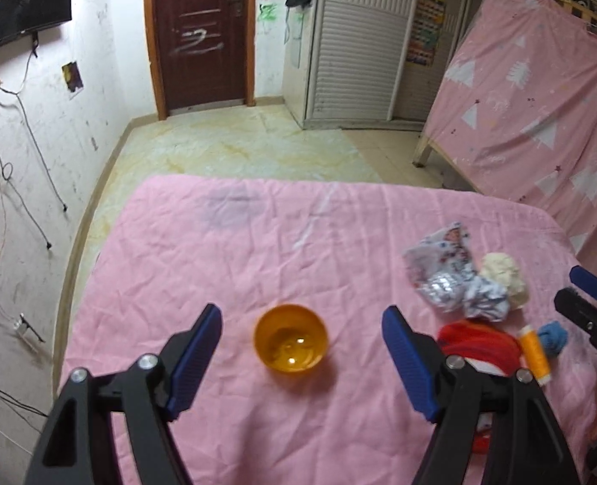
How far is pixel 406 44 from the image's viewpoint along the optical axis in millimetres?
1439

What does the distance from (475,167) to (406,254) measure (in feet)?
4.667

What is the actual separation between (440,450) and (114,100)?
238.1 cm

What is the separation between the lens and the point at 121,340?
0.460 ft

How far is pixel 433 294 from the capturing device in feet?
0.578

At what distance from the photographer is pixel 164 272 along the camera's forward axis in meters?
0.177

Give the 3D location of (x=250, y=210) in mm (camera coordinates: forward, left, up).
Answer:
(223, 41, 28)

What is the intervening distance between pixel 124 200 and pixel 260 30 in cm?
168.2

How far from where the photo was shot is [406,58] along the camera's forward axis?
1.574 m

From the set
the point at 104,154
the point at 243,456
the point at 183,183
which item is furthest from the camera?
the point at 104,154

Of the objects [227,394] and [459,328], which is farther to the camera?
[459,328]

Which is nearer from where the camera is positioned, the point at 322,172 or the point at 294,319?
the point at 294,319

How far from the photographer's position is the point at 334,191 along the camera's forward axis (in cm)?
24.5

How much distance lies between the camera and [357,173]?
1560 millimetres

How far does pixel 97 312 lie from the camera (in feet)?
0.488

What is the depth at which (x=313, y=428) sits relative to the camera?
12.1cm

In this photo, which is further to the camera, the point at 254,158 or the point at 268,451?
the point at 254,158

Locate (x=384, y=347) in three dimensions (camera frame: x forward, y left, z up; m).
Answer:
(0.156, -0.056, -0.068)

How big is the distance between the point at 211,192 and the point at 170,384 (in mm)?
197

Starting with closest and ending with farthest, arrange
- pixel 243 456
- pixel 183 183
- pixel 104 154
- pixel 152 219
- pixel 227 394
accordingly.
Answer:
pixel 243 456 → pixel 227 394 → pixel 152 219 → pixel 183 183 → pixel 104 154

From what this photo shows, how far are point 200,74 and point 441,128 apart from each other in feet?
6.340

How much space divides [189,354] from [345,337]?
4.24 inches

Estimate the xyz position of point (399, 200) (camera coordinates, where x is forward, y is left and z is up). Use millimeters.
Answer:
(247, -101, 42)
